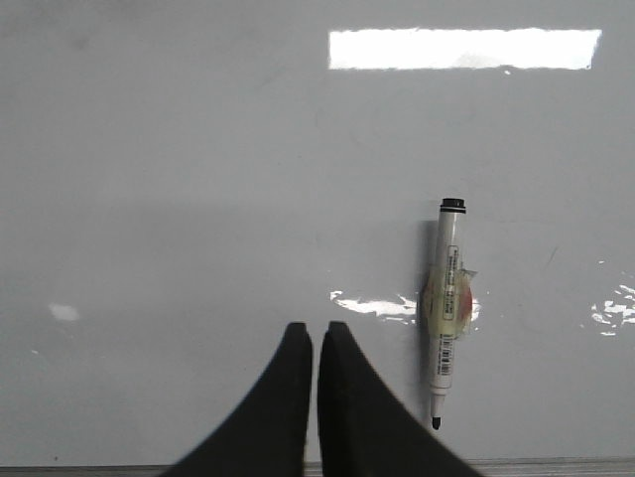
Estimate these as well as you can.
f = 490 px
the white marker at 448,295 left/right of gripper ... right
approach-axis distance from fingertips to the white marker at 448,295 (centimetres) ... 16.0
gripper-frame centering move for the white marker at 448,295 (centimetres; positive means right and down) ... [8.1, 7.4]
